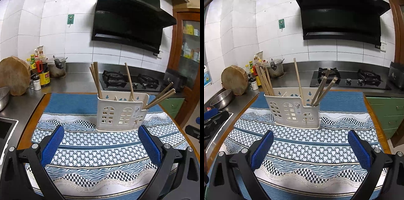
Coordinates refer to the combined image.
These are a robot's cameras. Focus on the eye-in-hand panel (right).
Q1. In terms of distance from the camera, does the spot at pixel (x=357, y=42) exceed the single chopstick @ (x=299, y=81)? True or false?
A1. True

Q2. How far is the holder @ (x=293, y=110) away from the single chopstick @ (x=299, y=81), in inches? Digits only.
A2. 4.1

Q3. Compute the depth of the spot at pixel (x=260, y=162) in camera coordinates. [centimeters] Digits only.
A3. 6.8

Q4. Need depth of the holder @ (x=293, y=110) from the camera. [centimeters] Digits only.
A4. 31.2

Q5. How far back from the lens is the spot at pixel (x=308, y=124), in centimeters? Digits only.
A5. 33.5

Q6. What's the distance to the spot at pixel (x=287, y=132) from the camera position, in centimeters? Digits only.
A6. 34.5

